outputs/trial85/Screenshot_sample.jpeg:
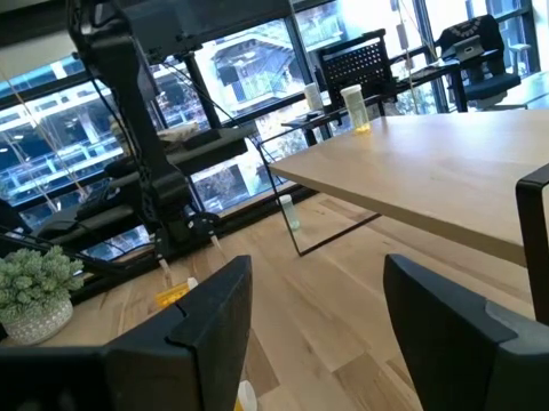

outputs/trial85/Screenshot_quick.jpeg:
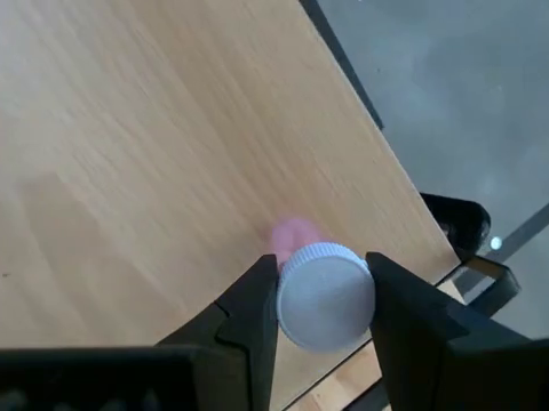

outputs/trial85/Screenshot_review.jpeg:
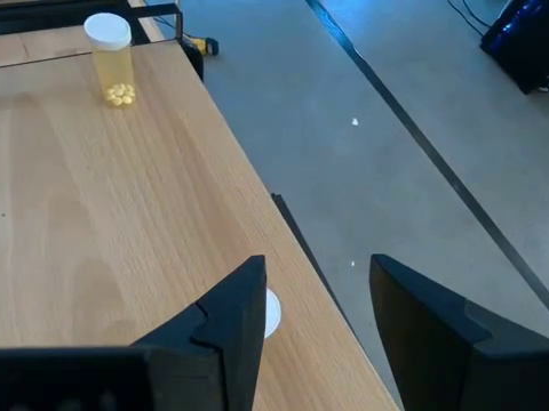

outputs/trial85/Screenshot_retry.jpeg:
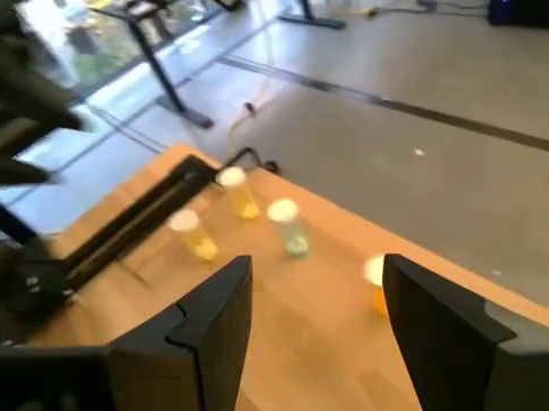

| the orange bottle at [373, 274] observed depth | 0.269 meters. |
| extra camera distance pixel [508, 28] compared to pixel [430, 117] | 0.320 meters. |
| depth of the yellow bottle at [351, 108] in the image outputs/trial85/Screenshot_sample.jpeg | 0.490 meters. |
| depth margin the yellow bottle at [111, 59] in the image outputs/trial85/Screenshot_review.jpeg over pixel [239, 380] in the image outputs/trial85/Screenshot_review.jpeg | 0.175 meters. |
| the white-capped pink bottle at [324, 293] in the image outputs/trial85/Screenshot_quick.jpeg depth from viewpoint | 0.090 meters. |
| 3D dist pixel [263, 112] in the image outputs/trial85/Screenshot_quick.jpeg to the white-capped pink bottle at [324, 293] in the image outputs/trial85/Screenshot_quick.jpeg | 0.089 meters. |
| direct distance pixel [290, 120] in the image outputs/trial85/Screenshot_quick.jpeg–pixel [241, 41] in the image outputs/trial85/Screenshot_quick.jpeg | 0.037 meters. |
